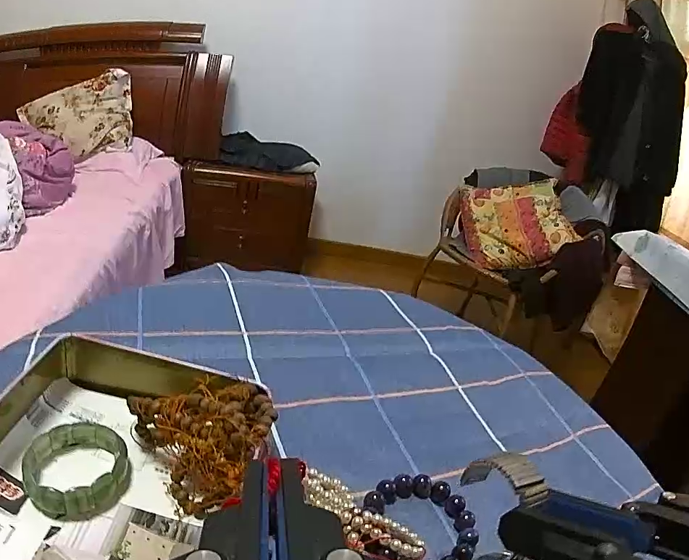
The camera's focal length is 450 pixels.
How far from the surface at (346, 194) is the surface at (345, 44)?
About 0.75 meters, straight-line.
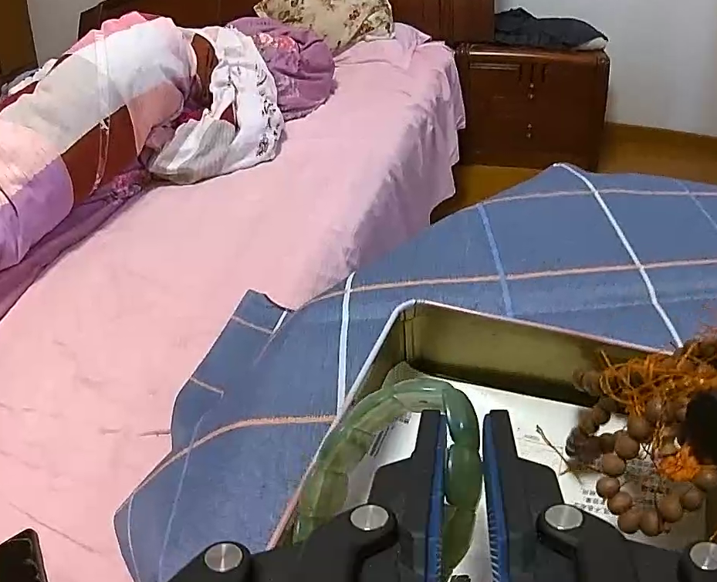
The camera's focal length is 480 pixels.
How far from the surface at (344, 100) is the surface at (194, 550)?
About 1.08 meters, straight-line.
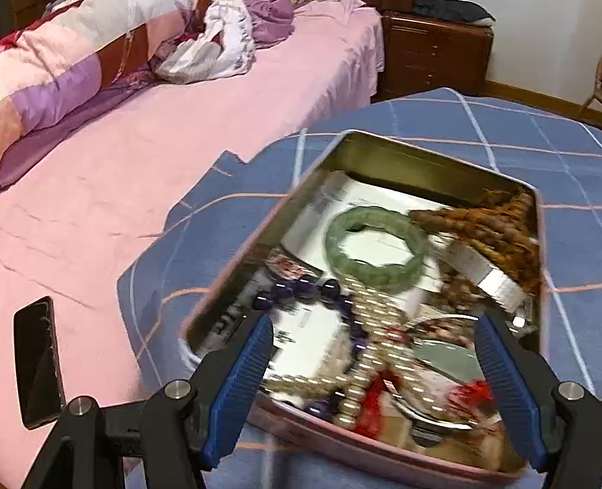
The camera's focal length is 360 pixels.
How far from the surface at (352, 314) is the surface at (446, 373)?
About 0.06 meters, straight-line.
